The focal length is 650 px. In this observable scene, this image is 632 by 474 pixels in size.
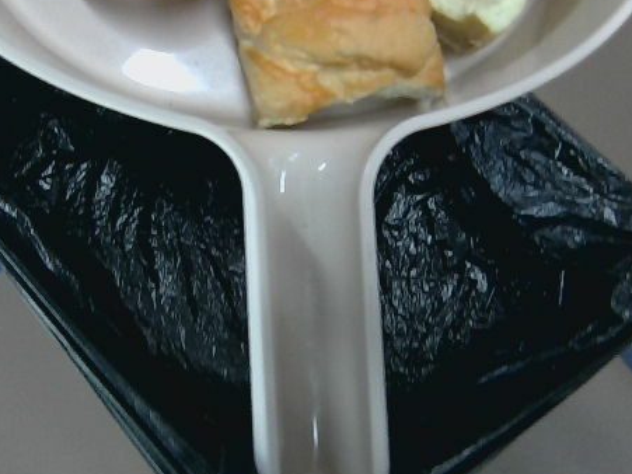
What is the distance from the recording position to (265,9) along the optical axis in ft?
0.590

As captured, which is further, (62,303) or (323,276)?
(62,303)

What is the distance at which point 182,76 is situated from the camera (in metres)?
0.198

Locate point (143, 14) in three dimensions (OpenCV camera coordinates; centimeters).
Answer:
(-5.3, -6.8, 19.8)

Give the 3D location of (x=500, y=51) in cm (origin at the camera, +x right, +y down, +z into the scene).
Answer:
(5.4, -5.4, 19.6)

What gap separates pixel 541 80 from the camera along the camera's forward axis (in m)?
0.167

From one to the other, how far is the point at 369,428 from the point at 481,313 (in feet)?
0.545

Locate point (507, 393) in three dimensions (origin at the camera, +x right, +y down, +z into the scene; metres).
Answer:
(0.083, 0.068, 0.288)

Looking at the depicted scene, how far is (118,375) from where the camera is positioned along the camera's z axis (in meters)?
0.269

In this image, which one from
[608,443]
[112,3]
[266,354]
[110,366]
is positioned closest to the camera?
[266,354]

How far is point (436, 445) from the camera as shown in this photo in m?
0.284

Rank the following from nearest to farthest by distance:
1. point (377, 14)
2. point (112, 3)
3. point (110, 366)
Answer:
point (377, 14) → point (112, 3) → point (110, 366)

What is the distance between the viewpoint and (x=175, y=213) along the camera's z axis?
29.1 centimetres

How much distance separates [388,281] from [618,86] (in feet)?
0.735

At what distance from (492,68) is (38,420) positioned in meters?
0.332

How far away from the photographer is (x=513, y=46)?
19.4cm

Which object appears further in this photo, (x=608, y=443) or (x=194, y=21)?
(x=608, y=443)

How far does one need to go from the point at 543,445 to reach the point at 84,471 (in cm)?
27.0

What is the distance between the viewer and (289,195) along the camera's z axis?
154mm

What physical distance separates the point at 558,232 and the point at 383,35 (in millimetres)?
164

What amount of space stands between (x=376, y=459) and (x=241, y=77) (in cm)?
11.8

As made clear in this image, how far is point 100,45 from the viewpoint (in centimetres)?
19.5
